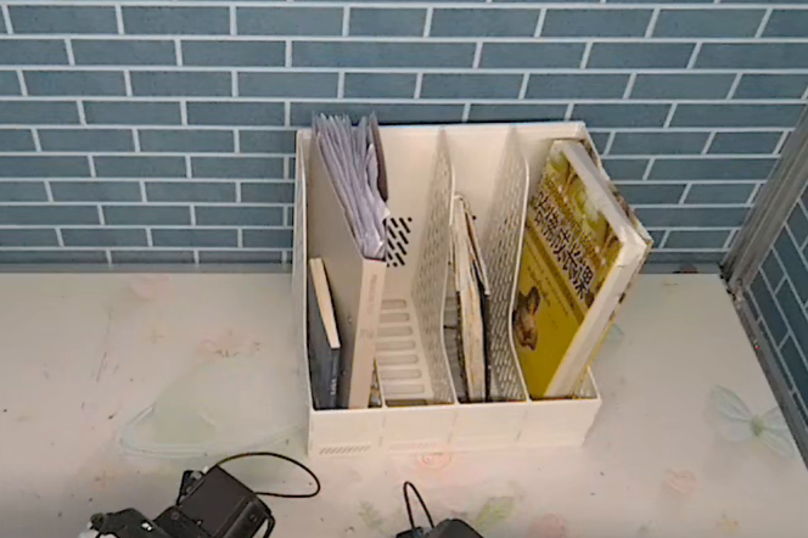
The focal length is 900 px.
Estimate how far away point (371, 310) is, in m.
0.859
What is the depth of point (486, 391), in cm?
105.9
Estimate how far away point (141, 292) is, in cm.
121.6
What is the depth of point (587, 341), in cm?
98.0
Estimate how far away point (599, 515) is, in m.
1.006
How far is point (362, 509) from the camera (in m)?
1.003
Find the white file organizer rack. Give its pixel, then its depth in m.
(450, 275), 0.932 m
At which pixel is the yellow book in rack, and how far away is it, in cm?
(585, 250), 93.8 cm
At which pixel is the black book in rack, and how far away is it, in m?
(329, 365), 0.933 m
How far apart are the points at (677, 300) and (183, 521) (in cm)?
83.8
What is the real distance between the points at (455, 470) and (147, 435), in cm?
36.4
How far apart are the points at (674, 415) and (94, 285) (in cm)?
76.4
